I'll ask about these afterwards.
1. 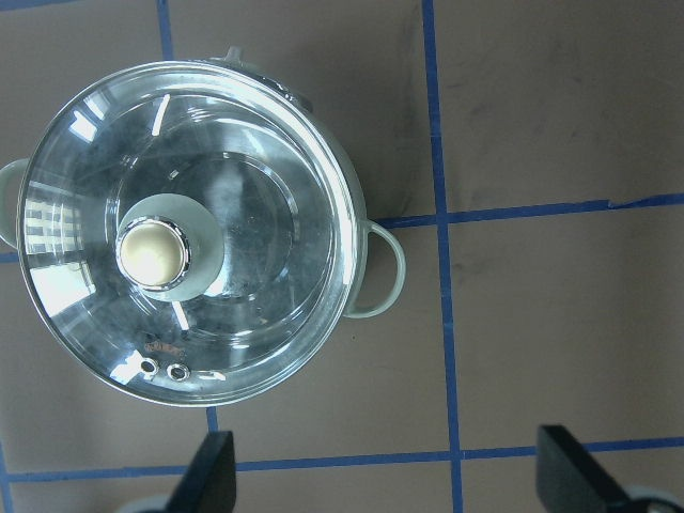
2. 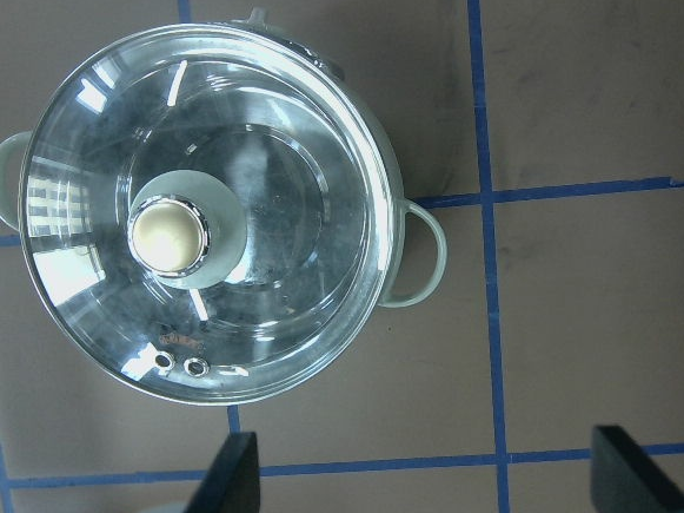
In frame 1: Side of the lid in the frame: left.
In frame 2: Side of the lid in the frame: left.
